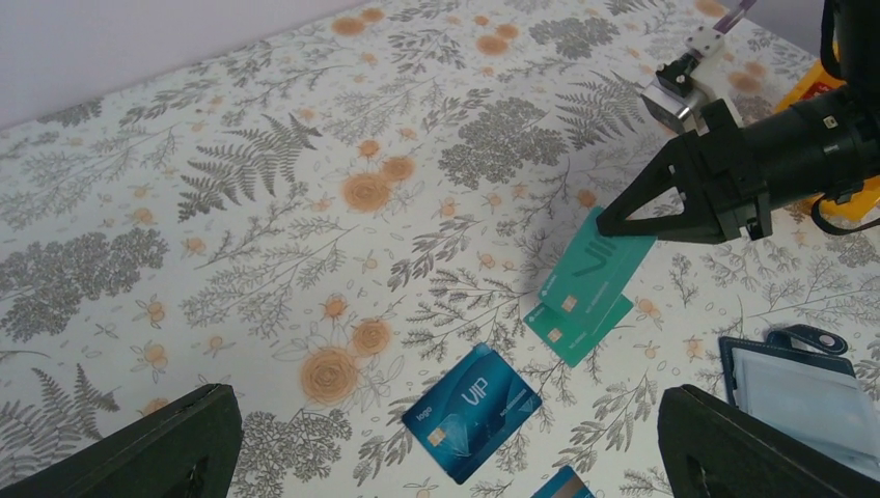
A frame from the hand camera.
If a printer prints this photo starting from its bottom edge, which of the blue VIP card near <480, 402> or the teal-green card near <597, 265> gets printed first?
The blue VIP card
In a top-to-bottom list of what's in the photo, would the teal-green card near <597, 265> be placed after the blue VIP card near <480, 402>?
No
